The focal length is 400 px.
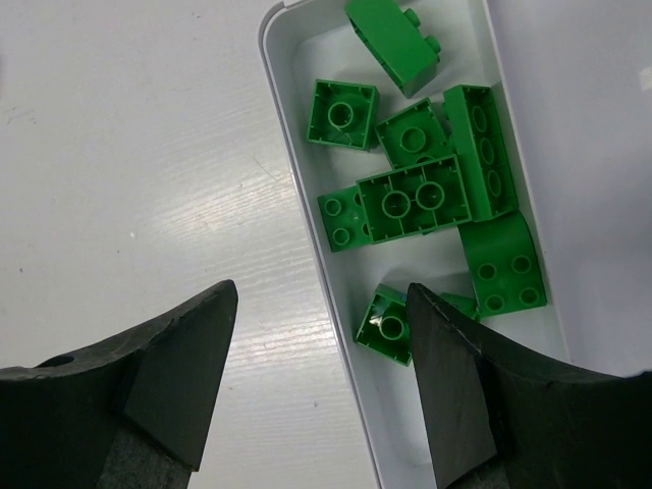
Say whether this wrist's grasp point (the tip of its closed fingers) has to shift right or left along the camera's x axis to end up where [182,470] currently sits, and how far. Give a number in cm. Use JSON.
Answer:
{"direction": "left", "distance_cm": 3.3}

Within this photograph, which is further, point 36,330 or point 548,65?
point 36,330

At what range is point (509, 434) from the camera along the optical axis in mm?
61

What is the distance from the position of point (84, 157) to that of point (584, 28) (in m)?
0.308

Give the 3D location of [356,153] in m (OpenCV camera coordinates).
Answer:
(0.012, -0.050, 0.224)

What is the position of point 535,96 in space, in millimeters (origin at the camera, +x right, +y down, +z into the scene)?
(102, -74, 201)

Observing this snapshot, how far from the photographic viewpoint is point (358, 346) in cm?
21.7

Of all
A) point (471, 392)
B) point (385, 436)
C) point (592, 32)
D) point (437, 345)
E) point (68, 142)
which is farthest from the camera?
point (68, 142)

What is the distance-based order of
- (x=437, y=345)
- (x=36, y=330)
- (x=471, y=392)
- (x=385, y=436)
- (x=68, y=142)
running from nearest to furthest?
(x=471, y=392) → (x=437, y=345) → (x=385, y=436) → (x=68, y=142) → (x=36, y=330)

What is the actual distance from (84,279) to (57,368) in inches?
9.90

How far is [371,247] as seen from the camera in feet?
0.758

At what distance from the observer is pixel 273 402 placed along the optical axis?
0.859 ft

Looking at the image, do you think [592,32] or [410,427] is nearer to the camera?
[592,32]

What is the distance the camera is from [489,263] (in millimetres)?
195

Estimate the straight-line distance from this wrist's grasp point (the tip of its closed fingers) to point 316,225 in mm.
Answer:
59

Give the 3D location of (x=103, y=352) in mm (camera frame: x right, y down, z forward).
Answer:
(-48, 23, 82)

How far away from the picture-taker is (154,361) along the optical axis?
0.085 metres

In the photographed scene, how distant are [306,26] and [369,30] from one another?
0.136ft

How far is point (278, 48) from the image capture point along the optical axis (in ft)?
0.671

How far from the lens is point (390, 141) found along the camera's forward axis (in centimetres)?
20.9

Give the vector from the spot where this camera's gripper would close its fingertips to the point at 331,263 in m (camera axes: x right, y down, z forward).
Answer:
(0.004, -0.008, 0.059)

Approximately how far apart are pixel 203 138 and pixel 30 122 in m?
0.138

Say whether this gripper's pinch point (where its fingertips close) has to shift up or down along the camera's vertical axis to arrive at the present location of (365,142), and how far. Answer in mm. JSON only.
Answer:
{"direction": "up", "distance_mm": 68}

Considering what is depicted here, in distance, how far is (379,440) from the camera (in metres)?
0.217

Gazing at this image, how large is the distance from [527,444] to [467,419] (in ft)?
0.070

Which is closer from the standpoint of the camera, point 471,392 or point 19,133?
point 471,392

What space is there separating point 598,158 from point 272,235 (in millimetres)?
181
